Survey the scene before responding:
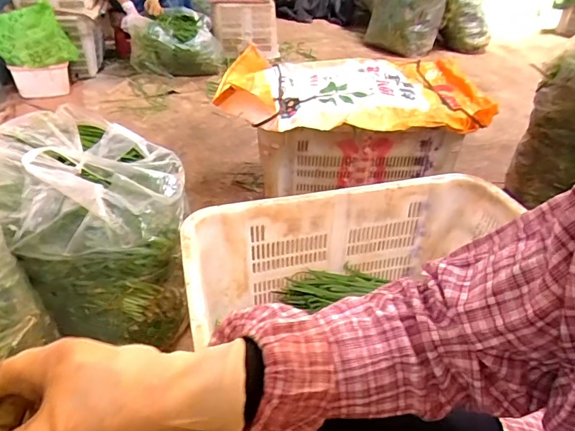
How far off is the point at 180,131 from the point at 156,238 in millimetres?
1208

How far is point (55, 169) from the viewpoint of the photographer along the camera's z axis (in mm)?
869

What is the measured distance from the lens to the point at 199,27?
7.964ft

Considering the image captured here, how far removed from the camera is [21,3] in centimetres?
211.9

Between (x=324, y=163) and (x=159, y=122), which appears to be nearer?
(x=324, y=163)

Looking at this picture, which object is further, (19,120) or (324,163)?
(324,163)

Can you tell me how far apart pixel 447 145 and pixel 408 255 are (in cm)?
39.1

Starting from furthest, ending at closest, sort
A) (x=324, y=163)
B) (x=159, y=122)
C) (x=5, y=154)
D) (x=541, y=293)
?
1. (x=159, y=122)
2. (x=324, y=163)
3. (x=5, y=154)
4. (x=541, y=293)

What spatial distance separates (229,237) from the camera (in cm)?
88.5

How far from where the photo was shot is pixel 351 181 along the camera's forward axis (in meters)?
1.33

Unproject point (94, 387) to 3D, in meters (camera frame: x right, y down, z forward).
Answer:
(-0.115, 0.103, 0.259)

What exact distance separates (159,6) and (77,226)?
193.7cm

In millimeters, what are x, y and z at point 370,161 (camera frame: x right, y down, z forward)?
(245, -159, 1272)

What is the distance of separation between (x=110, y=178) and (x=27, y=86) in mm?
1599

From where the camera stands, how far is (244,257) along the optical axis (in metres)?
0.93

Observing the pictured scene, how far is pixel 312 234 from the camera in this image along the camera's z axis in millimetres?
947

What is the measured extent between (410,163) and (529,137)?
0.39 m

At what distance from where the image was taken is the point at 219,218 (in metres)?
0.84

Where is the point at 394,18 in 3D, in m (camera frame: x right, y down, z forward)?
(0.620, -1.141, 2.504)

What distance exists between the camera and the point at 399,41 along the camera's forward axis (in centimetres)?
261.8

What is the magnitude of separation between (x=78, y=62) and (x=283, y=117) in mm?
1622

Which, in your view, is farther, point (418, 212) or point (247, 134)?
point (247, 134)

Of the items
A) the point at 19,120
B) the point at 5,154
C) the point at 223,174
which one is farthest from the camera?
the point at 223,174
